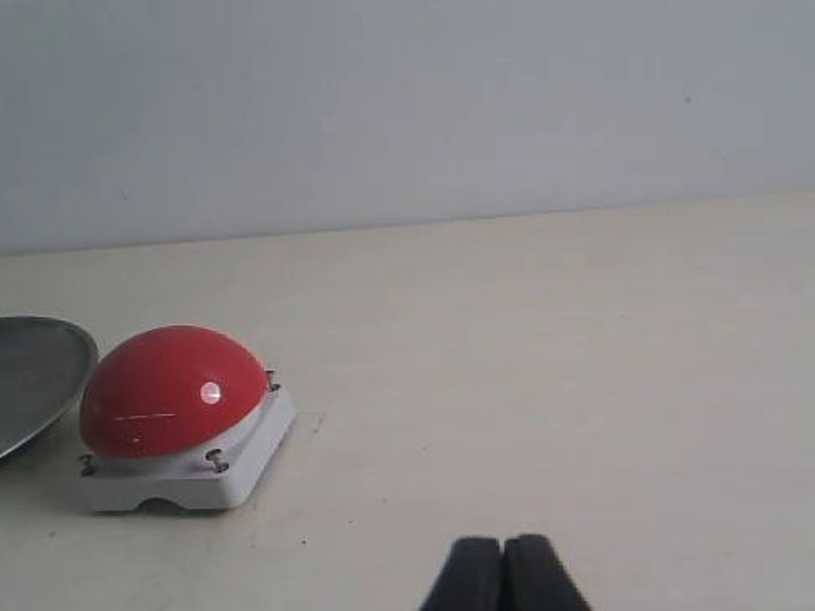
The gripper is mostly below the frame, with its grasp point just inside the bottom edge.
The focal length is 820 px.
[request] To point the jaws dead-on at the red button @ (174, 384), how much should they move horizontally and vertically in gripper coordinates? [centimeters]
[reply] 14.9 centimeters to the left, 7.0 centimeters down
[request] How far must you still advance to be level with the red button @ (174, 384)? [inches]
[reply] 10.4 inches
